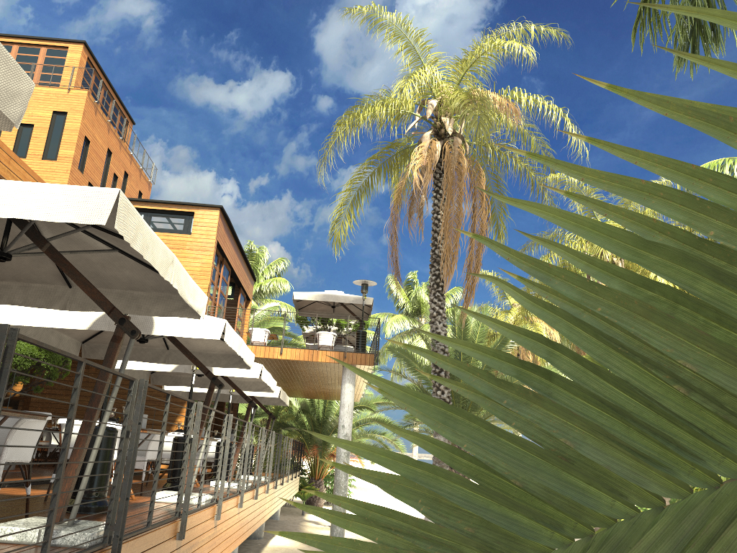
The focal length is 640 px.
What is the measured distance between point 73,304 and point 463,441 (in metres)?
5.71

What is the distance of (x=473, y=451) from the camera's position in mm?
498

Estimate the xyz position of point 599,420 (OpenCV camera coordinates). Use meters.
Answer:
(0.15, 0.10, 0.41)

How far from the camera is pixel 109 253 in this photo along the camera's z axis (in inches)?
203

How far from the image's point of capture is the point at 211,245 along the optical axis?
57.8 ft

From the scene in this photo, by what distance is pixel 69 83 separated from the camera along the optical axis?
90.8ft

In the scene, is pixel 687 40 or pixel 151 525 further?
pixel 687 40

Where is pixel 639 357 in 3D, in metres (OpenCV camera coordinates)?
(0.17, 0.06, 0.40)

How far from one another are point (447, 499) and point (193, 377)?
9.13 m

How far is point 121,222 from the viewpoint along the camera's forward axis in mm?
3412

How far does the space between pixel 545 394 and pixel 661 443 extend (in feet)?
0.29

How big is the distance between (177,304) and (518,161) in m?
12.1

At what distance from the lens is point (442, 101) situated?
14.8 metres

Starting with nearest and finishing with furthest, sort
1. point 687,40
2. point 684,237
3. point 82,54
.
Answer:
1. point 684,237
2. point 687,40
3. point 82,54

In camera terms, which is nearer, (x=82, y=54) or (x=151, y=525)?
(x=151, y=525)

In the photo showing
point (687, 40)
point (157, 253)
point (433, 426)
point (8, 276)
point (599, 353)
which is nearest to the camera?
point (599, 353)

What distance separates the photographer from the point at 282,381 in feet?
73.7

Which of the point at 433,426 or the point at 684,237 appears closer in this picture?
the point at 684,237

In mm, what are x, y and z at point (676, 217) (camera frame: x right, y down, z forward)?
(170, -26, 352)

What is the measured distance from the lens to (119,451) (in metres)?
3.91

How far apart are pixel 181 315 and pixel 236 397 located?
1020 centimetres

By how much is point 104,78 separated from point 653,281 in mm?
36213

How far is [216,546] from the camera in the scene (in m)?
7.34
